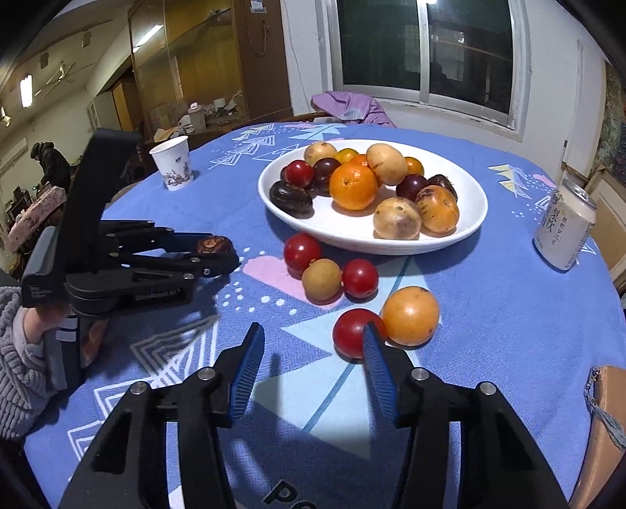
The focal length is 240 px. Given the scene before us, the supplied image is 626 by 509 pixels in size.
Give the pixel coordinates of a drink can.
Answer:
(565,231)

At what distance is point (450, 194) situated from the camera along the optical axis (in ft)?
0.624

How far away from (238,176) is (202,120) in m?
1.135

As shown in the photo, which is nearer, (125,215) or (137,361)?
(137,361)

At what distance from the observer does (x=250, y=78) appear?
92.4cm

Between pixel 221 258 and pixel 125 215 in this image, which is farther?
pixel 125 215

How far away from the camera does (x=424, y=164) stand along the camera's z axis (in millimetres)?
294

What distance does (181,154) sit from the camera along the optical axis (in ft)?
1.066

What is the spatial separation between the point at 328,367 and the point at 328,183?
185 mm

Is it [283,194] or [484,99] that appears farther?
[484,99]

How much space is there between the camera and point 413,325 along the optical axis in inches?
5.11

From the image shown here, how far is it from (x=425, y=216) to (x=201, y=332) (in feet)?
0.675

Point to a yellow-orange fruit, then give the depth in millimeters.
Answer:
(410, 315), 132 millimeters

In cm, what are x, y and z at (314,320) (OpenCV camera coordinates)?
(0.0, 3.7, 16.6)

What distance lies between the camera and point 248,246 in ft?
0.747

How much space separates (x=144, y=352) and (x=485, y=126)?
1.500m

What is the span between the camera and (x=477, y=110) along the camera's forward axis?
89.1 centimetres

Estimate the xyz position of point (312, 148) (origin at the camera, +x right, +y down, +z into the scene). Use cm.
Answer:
(-0.3, -15.6, 29.1)

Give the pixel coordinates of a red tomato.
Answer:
[352,331]

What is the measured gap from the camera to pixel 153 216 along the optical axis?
0.299 m
